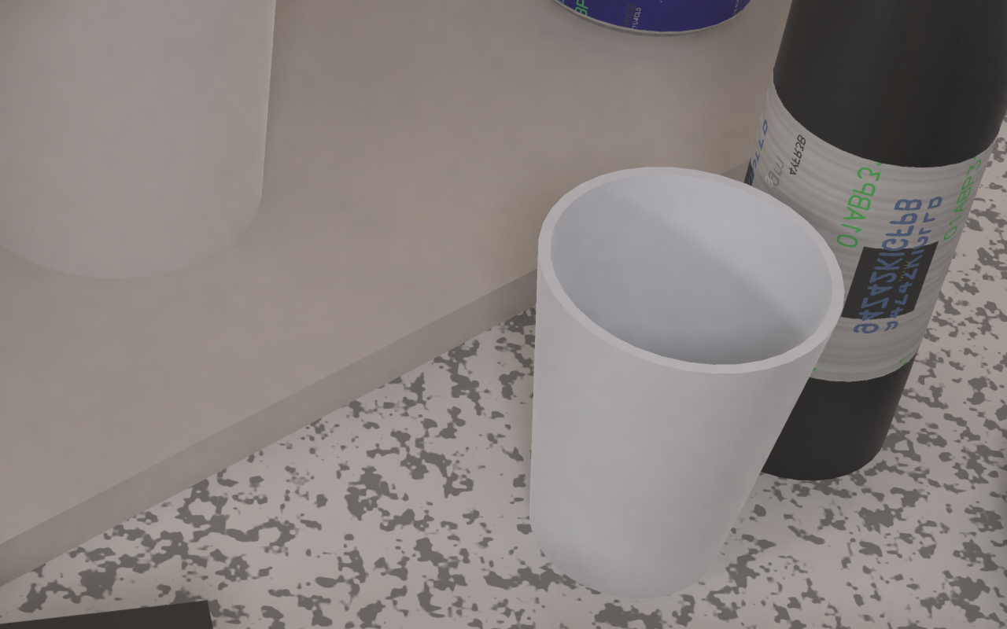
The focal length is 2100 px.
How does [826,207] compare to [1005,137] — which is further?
[1005,137]

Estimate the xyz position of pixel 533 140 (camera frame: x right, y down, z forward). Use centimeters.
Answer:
(1.0, -5.6, 67.3)

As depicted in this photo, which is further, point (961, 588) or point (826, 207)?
point (961, 588)

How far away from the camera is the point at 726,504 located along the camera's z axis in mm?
536

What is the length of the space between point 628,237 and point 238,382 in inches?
4.53

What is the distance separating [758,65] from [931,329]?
0.395 ft

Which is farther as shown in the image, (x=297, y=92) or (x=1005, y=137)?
(x=1005, y=137)

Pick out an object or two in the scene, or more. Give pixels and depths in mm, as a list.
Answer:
- cup (643, 418): 502 mm

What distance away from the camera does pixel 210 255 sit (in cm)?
61.1

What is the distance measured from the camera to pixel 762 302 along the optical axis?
1.800 ft

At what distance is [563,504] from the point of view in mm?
543

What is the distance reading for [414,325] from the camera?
0.602 meters

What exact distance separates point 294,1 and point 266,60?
0.418 ft

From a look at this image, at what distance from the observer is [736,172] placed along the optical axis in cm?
68.0

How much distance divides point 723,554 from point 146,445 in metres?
0.159

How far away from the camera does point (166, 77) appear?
556mm

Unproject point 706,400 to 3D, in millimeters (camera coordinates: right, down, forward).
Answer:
(48, 20, 495)

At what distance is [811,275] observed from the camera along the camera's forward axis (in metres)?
0.529
